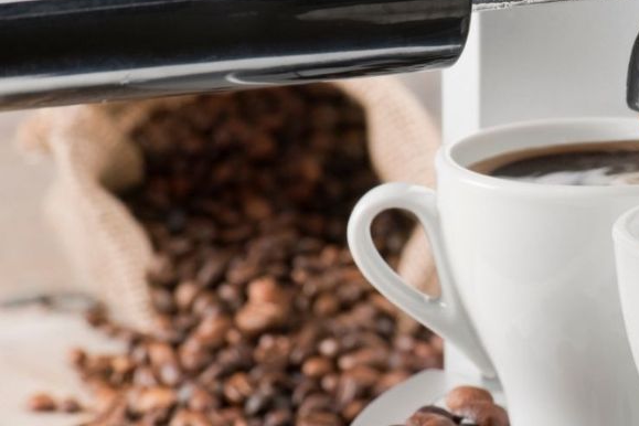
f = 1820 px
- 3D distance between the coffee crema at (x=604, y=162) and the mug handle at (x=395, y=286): 6 cm
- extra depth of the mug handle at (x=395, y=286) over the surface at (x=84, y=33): 11 cm
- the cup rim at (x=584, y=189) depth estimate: 39 cm
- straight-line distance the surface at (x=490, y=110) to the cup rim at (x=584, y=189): 10 cm
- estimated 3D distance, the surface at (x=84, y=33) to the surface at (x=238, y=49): 3 cm
